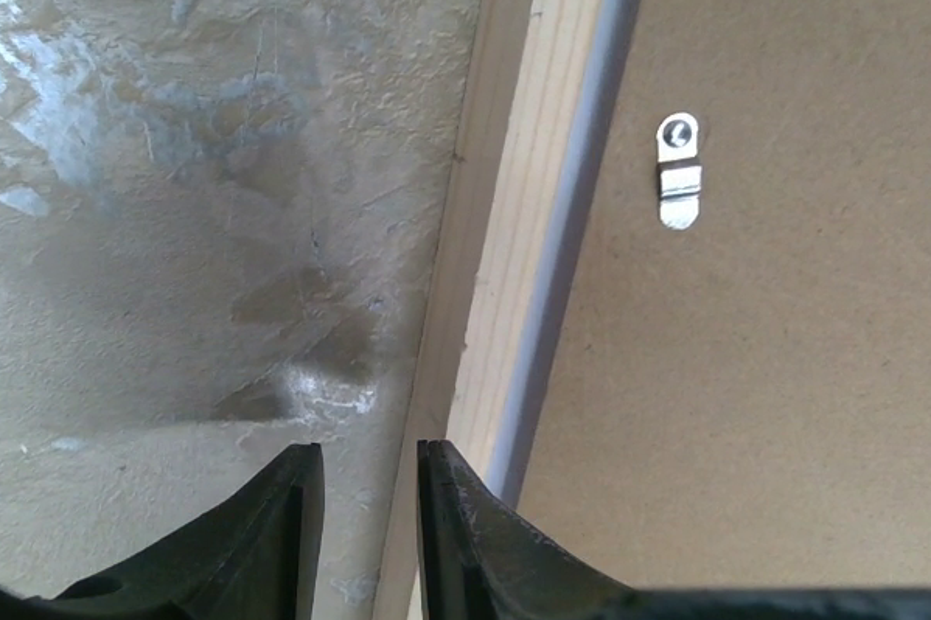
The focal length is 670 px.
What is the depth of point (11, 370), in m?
0.132
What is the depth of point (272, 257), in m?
0.141
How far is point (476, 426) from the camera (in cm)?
17.0
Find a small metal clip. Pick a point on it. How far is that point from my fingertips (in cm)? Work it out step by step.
Where the fingertips would meet: pixel (371, 455), depth ≈ 14.8 cm
Small metal clip: pixel (678, 132), depth ≈ 15.7 cm
Ahead = object depth - fingertip depth = 15.7 - 14.8 = 0.9 cm
Right of the fingertips ≈ 7.2 cm
Down from the fingertips ≈ -7.5 cm
Distance = sqrt(ahead^2 + right^2 + down^2) = sqrt(0.9^2 + 7.2^2 + (-7.5)^2) = 10.4 cm
